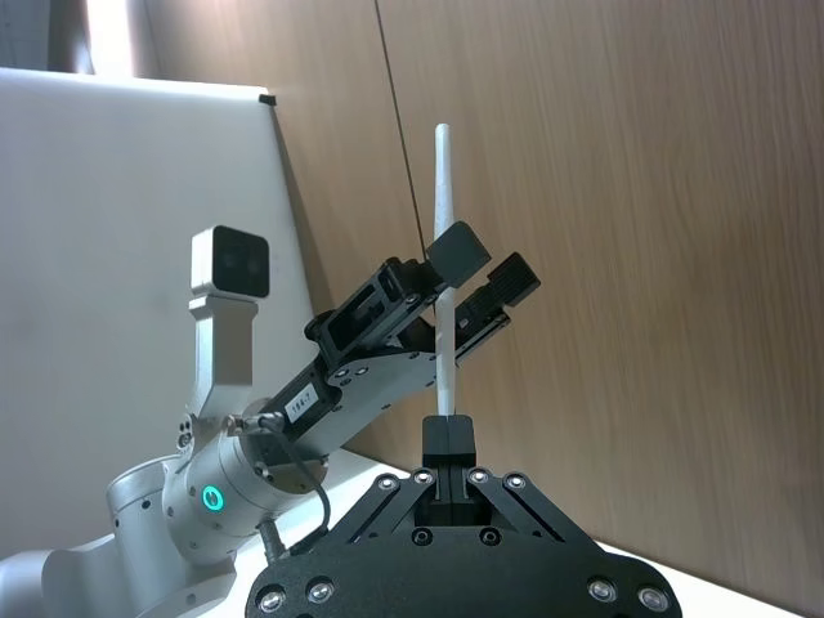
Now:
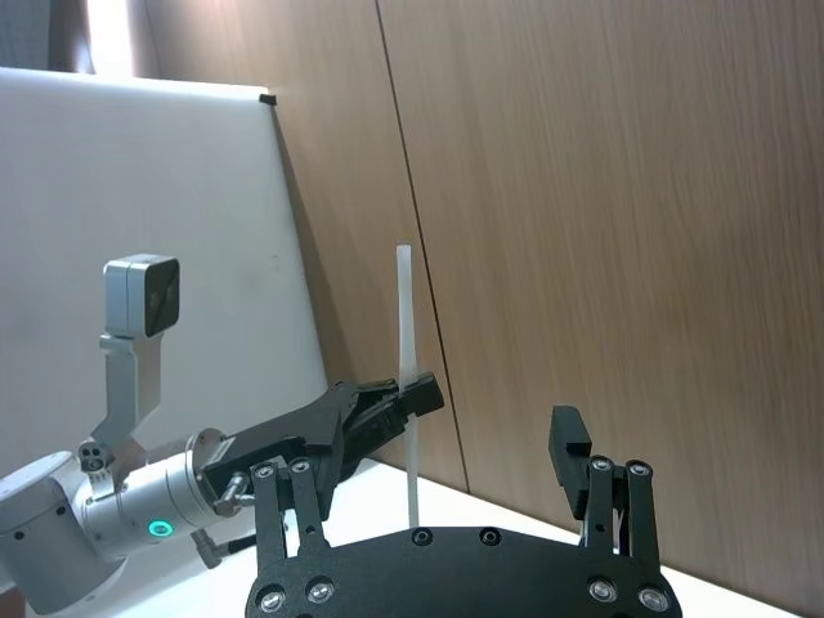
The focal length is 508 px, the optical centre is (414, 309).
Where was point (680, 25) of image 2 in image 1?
[679, 23]
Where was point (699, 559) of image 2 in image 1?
[699, 558]
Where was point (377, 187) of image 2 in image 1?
[377, 187]
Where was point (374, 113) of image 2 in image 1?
[373, 113]
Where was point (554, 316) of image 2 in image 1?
[553, 315]
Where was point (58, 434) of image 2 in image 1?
[58, 434]
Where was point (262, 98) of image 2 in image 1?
[261, 98]
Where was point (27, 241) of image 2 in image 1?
[27, 241]
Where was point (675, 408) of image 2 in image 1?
[674, 408]
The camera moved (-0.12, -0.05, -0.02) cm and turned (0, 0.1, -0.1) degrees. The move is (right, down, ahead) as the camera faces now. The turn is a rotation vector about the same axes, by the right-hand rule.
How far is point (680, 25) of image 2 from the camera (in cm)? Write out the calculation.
In image 1: (679, 23)
Lens distortion: small
Without the rotation = (679, 23) rotated by (0, -0.1, 0.1) degrees = (678, 24)
Disparity in x = 678 - 680 = -2 px, too small to triangulate
Depth by eye ≈ 37.6 cm
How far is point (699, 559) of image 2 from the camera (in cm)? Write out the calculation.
In image 1: (699, 558)
Lens distortion: small
Without the rotation = (699, 558) rotated by (0, -0.1, 0.1) degrees = (697, 558)
Disparity in x = 697 - 699 = -2 px, too small to triangulate
Depth by eye ≈ 45.8 cm
